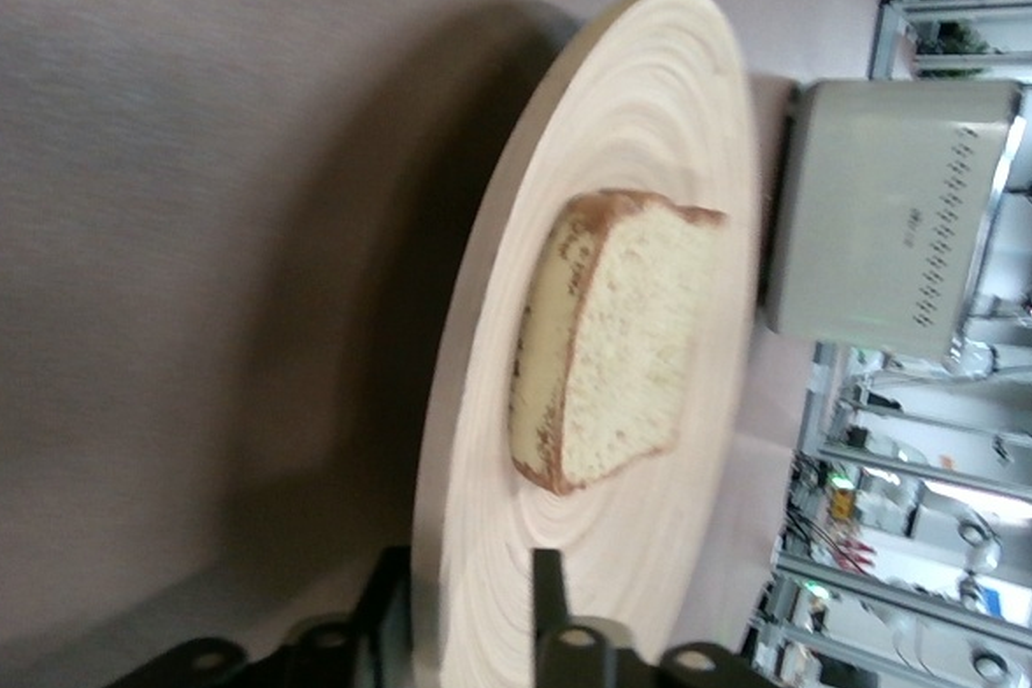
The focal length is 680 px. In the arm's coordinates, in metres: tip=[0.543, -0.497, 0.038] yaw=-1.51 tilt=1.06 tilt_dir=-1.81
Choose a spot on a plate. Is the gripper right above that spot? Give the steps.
Plate: pixel (650, 139)
Where the gripper would land: (340, 560)
Offset right in the image: about 0.149 m
Offset up in the image: about 0.102 m
Image right, in the arm's axes = (cos(yaw), sin(yaw)) = (cos(-1.51), sin(-1.51)) = (0.061, -0.998)
Image up, in the arm's axes = (-sin(yaw), cos(yaw)) = (0.998, 0.061)
Move = offset right * image right + offset up * image up = 0.149 * (0.061, -0.998) + 0.102 * (0.998, 0.061) = (0.111, -0.142) m
Target = tip + move = (0.543, -0.497) + (0.111, -0.142) = (0.654, -0.639) m
Length of the move = sqrt(0.111^2 + (-0.142)^2) = 0.180 m
Lined up (within 0.02 m)? 0.180 >= 0.02, so no
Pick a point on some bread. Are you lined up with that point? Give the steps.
Bread: pixel (615, 341)
Where the gripper would land: (340, 560)
Offset right in the image: about 0.108 m
Offset up in the image: about 0.034 m
Image right, in the arm's axes = (cos(yaw), sin(yaw)) = (cos(-1.51), sin(-1.51)) = (0.061, -0.998)
Image up, in the arm's axes = (-sin(yaw), cos(yaw)) = (0.998, 0.061)
Move = offset right * image right + offset up * image up = 0.108 * (0.061, -0.998) + 0.034 * (0.998, 0.061) = (0.041, -0.106) m
Target = tip + move = (0.543, -0.497) + (0.041, -0.106) = (0.584, -0.603) m
Length of the move = sqrt(0.041^2 + (-0.106)^2) = 0.114 m
Lined up (within 0.02 m)? 0.114 >= 0.02, so no
